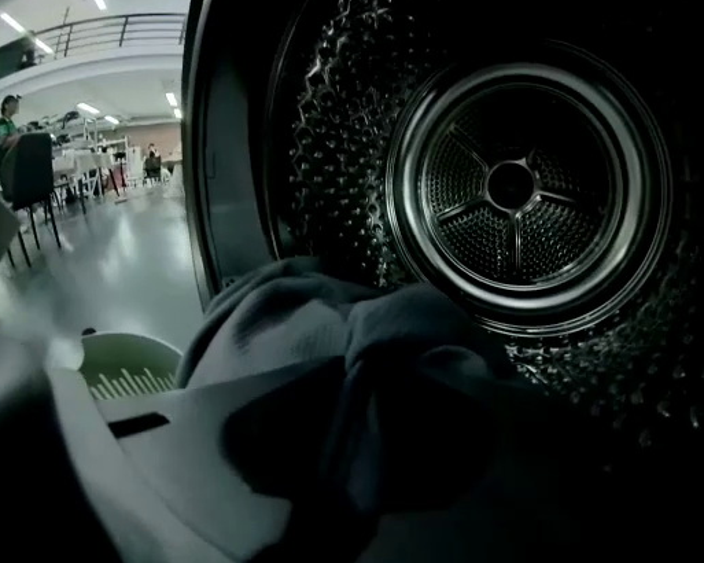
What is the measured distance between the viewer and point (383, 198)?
0.502m

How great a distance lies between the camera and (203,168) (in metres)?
0.178

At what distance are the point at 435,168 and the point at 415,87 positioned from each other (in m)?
0.196

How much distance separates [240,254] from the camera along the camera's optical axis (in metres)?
0.230

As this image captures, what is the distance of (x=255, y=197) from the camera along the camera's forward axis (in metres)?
0.242

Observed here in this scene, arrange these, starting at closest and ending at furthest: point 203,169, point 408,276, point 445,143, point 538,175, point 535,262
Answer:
point 203,169
point 538,175
point 535,262
point 445,143
point 408,276

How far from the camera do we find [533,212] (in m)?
0.302

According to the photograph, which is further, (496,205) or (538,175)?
(496,205)

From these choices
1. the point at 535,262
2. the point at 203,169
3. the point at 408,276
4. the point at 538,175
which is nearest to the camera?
the point at 203,169

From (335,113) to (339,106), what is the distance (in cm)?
1.6

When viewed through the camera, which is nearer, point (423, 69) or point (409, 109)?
point (423, 69)

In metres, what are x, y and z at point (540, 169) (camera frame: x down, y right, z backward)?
(-0.197, 0.352, -0.265)

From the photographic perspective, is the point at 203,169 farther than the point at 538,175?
No

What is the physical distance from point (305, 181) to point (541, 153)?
1.521ft

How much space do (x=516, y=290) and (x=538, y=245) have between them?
0.343ft

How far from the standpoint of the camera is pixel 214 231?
20.6 centimetres

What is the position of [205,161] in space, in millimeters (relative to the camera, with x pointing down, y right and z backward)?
(-126, -163, -176)

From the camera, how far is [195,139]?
15.5cm

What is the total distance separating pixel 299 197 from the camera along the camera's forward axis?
0.373 meters

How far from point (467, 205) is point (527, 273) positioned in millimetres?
197

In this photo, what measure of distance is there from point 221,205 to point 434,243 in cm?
46.3

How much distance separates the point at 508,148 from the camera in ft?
0.960

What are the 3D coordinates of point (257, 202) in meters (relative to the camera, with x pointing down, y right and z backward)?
(-0.101, -0.125, -0.245)
